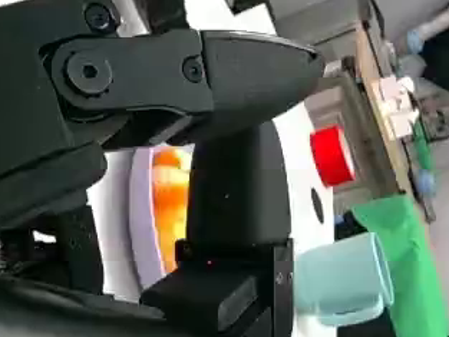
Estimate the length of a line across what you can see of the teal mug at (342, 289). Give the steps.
Physical size ≈ 8.4 cm
Opposite edges: (331, 245), (351, 322)
Apparent size = √((351 − 331)² + (322 − 245)²) = 80 px
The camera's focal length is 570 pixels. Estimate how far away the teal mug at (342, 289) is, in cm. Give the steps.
Depth = focal length × physical size / apparent size = 570 × 8.4 / 80 = 59.9 cm
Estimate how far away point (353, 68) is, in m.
2.005
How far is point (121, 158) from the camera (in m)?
0.332
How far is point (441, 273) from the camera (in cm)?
266.6
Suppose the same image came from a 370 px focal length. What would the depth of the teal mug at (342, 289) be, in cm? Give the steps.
Depth = focal length × physical size / apparent size = 370 × 8.4 / 80 = 38.9 cm
